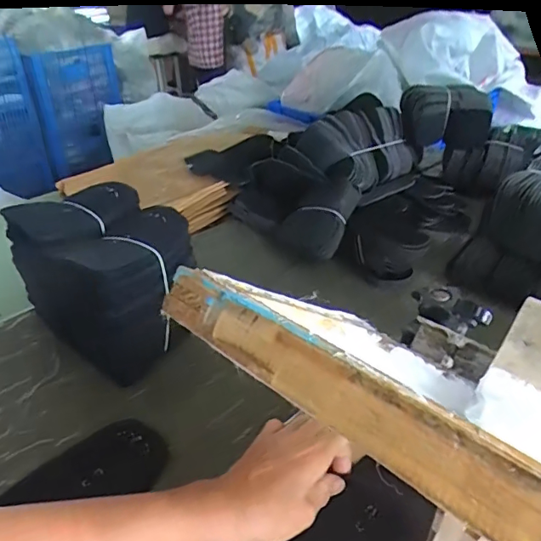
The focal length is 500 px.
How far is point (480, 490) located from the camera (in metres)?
0.184

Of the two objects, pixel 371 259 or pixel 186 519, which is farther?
pixel 371 259

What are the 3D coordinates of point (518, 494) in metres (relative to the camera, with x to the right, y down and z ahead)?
(0.087, 0.079, 0.176)

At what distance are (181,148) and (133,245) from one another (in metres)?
0.684

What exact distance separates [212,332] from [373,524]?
0.229 m

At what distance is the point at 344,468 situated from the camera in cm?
40.8

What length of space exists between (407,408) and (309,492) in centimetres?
19.5

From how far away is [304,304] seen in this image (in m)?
0.389

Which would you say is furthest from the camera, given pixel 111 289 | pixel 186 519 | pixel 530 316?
pixel 111 289

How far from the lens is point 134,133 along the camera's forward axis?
183.9cm

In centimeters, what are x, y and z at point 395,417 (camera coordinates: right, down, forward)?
(5.1, 6.0, 20.6)

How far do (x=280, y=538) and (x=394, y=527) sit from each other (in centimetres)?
9.3

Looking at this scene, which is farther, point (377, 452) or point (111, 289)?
point (111, 289)

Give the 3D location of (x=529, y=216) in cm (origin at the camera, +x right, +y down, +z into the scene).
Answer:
(32.3, -6.7, 62.3)

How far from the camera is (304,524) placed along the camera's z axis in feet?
1.181

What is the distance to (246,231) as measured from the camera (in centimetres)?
88.1

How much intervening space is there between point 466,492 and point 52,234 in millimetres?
498

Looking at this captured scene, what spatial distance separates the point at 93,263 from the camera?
0.484 m

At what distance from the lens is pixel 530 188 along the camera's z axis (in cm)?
63.6

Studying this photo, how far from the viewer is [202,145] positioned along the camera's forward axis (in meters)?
1.178

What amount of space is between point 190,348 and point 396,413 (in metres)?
0.439

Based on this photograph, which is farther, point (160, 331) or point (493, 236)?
point (493, 236)

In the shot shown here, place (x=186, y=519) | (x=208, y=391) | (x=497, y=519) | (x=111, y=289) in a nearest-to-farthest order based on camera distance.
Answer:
1. (x=497, y=519)
2. (x=186, y=519)
3. (x=111, y=289)
4. (x=208, y=391)
